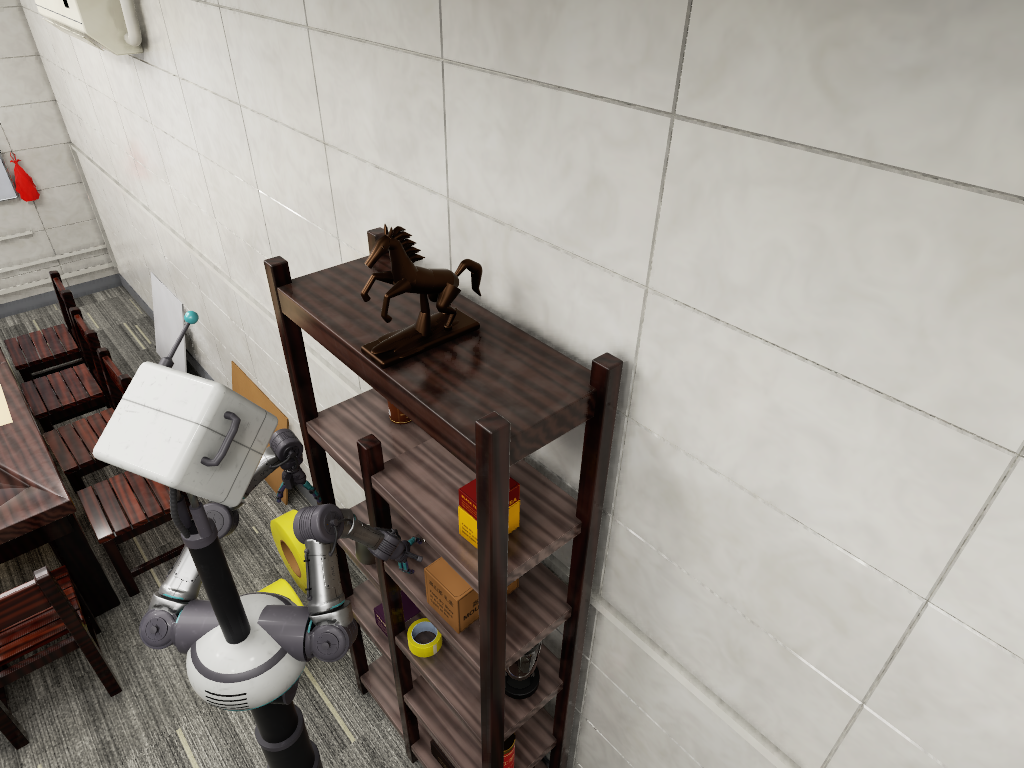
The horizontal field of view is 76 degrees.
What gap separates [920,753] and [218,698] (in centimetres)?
131.0

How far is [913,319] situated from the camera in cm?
86.3

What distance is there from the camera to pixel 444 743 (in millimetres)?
2090

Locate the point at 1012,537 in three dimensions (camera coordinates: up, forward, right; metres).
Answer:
(-0.206, 0.873, 0.671)

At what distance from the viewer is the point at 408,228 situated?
1739mm

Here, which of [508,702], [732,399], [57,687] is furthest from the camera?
[57,687]

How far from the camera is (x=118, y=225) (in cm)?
480.7

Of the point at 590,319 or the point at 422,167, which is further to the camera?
the point at 422,167

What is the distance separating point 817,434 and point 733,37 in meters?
0.604

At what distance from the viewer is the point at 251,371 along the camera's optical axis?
3.524 metres

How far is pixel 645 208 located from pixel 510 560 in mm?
782

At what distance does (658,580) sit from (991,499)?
753mm

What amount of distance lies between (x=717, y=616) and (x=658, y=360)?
0.584m

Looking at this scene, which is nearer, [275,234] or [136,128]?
[275,234]

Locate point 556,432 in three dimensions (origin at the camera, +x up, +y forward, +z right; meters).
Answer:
(-0.094, 1.263, 0.086)

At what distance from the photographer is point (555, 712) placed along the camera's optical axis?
2033 mm

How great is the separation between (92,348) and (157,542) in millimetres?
1137

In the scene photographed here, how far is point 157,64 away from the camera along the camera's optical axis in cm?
277.4

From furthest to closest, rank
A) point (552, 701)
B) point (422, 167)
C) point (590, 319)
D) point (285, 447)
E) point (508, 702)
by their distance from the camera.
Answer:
point (552, 701) > point (508, 702) > point (422, 167) > point (285, 447) > point (590, 319)

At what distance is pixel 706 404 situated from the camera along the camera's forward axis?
118.9 cm

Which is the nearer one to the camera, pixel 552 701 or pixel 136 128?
pixel 552 701

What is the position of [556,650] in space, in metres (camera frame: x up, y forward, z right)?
(-0.829, 2.027, 0.138)

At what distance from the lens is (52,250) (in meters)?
5.192
